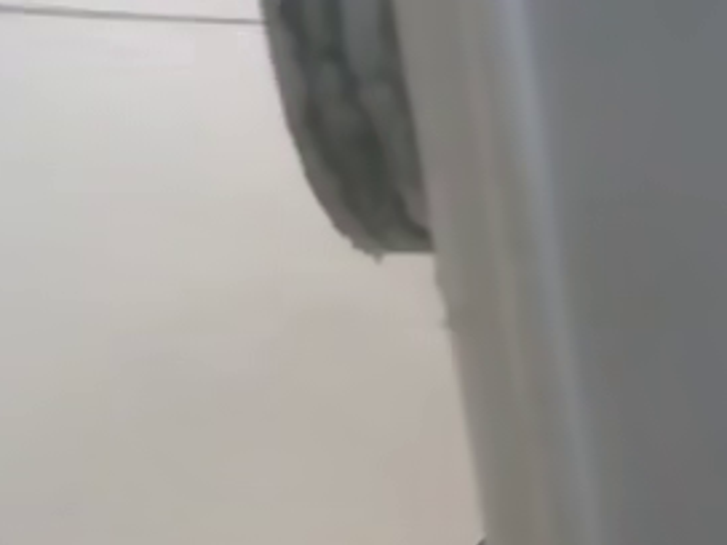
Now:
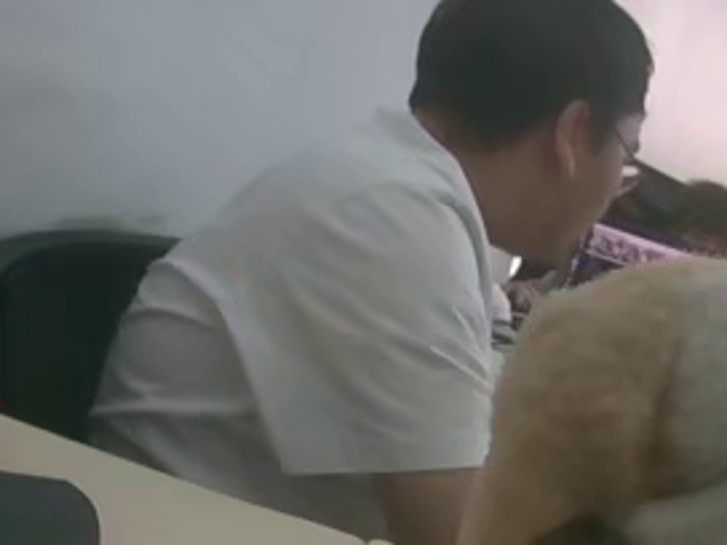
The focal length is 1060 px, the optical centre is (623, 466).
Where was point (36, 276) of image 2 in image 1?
out of view
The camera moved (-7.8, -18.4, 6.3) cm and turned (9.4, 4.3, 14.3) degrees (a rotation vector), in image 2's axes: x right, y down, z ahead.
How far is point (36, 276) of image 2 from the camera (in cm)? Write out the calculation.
Match in image 1: out of view, so can't triangulate
Depth ≈ 84.6 cm
